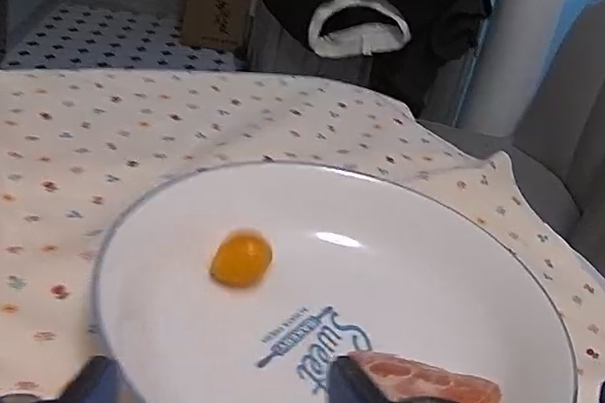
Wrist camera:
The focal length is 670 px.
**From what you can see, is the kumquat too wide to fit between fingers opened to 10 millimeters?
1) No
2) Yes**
2

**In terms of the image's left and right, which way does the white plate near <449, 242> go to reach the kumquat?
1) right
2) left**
2

